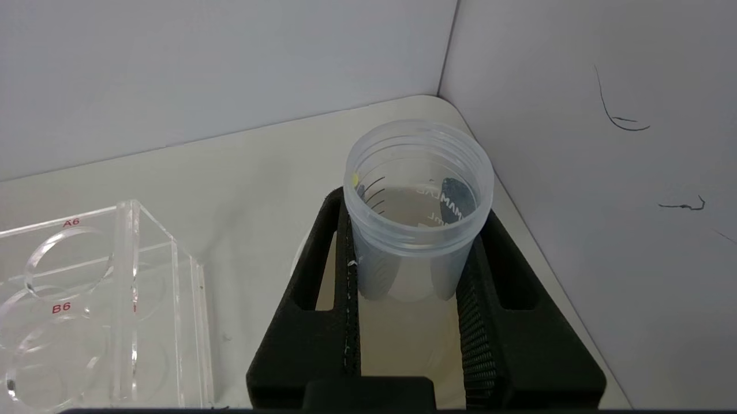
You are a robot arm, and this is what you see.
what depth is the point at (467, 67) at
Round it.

about 25 cm

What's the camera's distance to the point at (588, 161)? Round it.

about 17 cm

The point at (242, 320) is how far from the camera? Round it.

about 20 cm

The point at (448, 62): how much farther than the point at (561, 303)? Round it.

about 7 cm

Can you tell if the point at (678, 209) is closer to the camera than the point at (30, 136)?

yes

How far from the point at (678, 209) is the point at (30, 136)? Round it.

about 33 cm

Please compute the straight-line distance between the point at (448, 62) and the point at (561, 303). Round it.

about 18 cm

